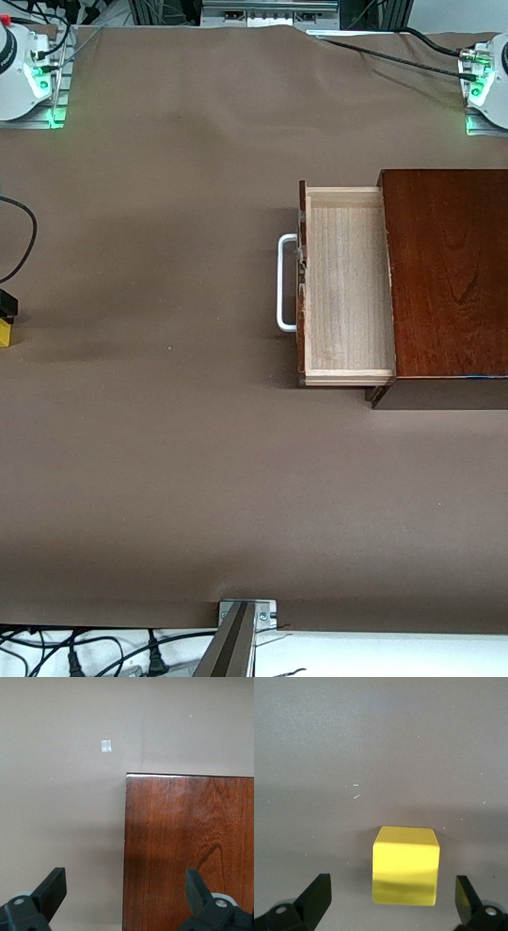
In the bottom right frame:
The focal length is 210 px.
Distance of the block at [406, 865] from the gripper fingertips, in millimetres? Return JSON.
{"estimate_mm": 17}

